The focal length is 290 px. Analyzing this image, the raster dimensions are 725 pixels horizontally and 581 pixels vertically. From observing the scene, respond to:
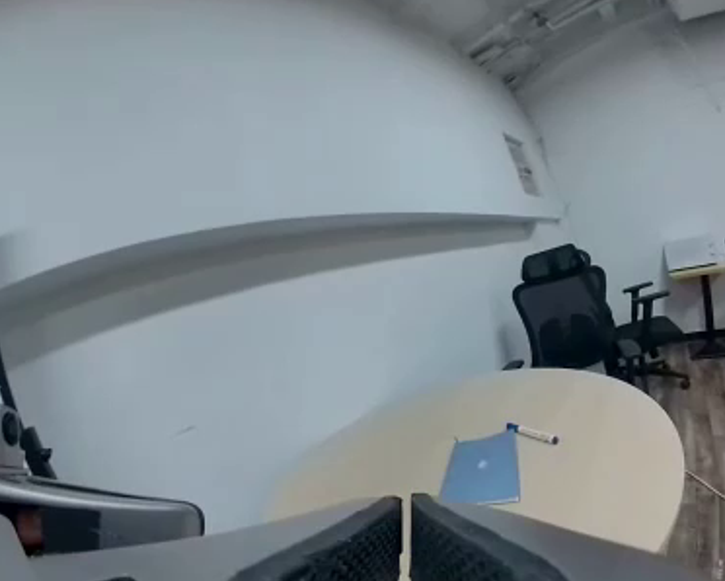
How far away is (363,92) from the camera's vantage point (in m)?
1.346

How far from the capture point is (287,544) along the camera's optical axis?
0.055 metres

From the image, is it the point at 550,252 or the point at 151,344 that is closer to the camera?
the point at 151,344

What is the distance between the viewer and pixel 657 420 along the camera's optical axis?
378 millimetres

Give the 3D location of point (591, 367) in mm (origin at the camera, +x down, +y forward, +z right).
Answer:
(385, 1286, 1253)

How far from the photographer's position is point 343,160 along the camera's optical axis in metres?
1.157

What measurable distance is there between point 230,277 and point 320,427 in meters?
0.595

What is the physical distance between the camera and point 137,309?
2.521ft

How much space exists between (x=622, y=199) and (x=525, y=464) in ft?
10.318

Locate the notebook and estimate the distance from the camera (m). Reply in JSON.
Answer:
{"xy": [482, 470], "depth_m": 0.484}

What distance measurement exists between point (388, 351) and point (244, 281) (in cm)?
63.7

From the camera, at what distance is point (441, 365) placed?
1399 millimetres

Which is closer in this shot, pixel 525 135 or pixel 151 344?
pixel 151 344

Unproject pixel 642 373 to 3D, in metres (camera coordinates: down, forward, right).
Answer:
(0.499, 1.441, 1.925)

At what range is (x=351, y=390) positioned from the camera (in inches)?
42.76

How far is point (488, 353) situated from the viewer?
1652 millimetres

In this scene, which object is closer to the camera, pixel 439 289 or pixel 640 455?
pixel 640 455

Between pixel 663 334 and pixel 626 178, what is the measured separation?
1717 mm
